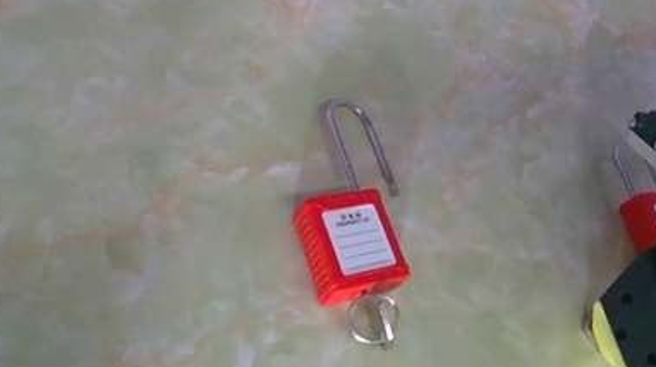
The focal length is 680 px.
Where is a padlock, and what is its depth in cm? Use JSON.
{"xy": [356, 263], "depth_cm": 29.1}
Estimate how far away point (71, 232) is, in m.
0.27
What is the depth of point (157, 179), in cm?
29.6
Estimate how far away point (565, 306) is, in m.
0.35
